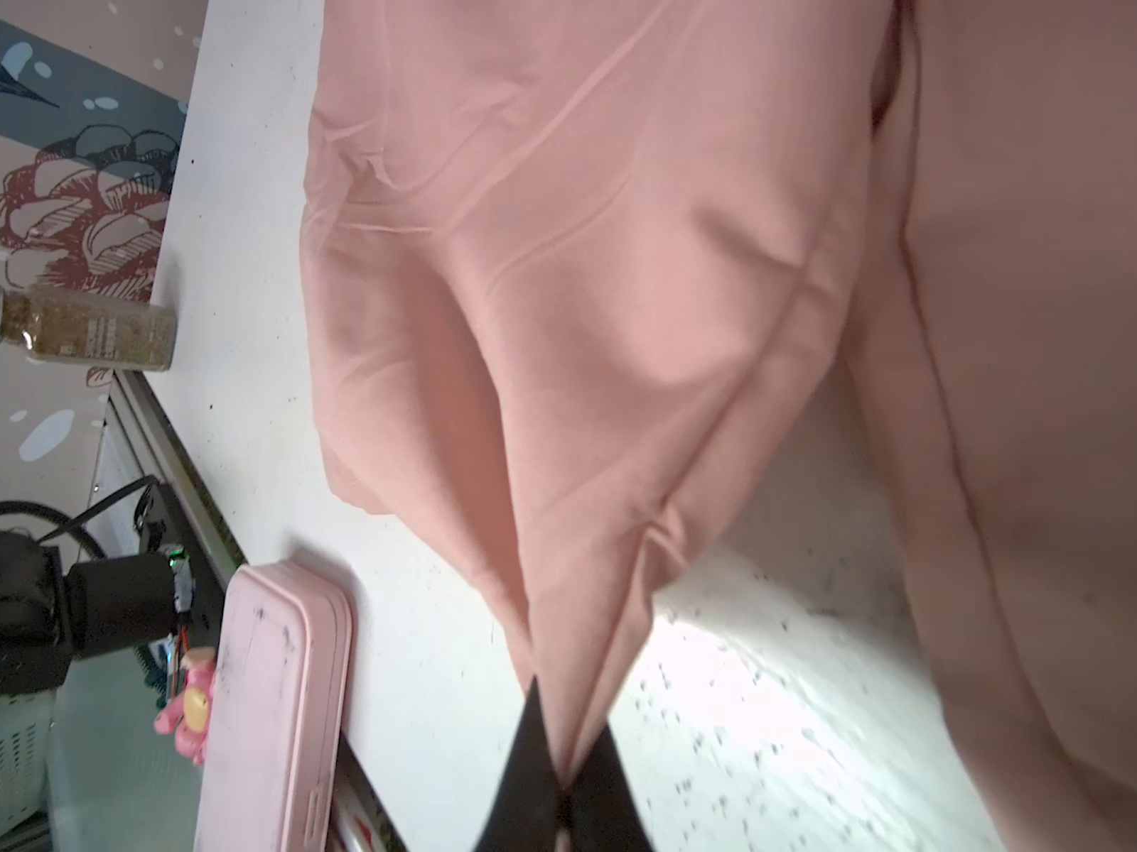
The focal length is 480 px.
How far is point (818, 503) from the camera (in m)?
0.13
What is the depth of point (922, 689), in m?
0.12
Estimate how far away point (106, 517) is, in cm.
52.9
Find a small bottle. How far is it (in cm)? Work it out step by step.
Location: (72, 329)
Opposite edges: (68, 363), (77, 291)
Size in pixels = √((77 − 68)² + (363 − 291)²) = 73 px
True size ≈ 5.4 cm
Depth = focal length × true size / size in pixels = 480 × 5.4 / 73 = 35.5 cm
